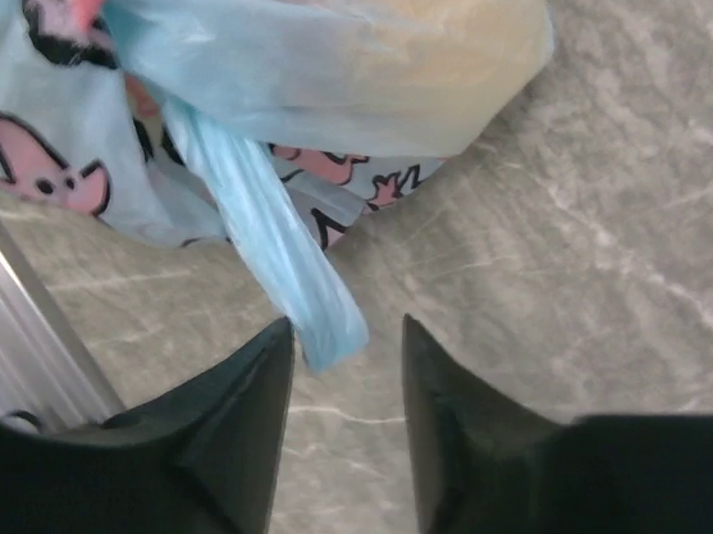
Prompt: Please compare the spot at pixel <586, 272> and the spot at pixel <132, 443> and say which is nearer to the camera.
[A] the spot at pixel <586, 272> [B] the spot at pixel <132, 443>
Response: B

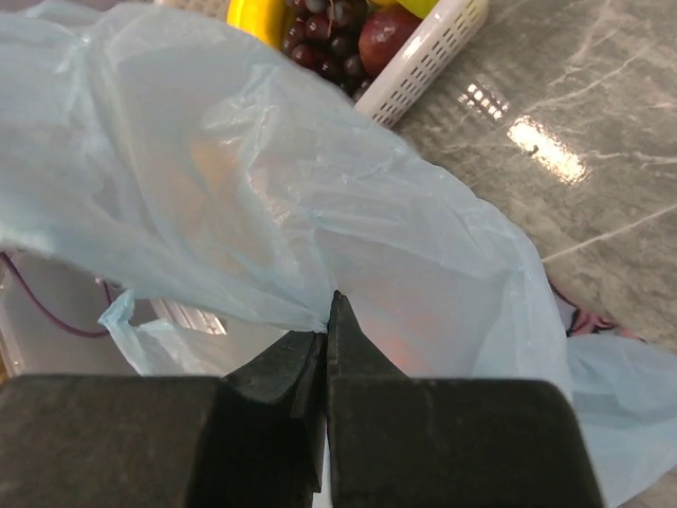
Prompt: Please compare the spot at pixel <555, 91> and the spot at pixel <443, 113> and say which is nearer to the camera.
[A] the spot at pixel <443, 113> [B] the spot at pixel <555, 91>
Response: B

